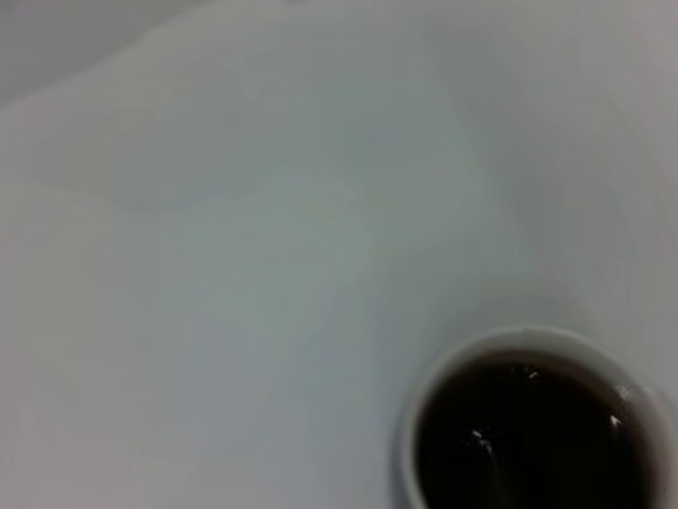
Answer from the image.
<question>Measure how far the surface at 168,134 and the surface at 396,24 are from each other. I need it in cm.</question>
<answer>12.5 centimeters</answer>
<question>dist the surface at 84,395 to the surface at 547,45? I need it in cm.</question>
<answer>26.5 centimeters</answer>
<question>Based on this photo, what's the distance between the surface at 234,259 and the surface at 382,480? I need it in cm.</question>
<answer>11.4 centimeters</answer>
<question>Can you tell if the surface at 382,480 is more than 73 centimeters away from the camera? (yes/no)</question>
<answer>no</answer>
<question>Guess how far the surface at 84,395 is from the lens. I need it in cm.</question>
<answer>33.3 centimeters</answer>
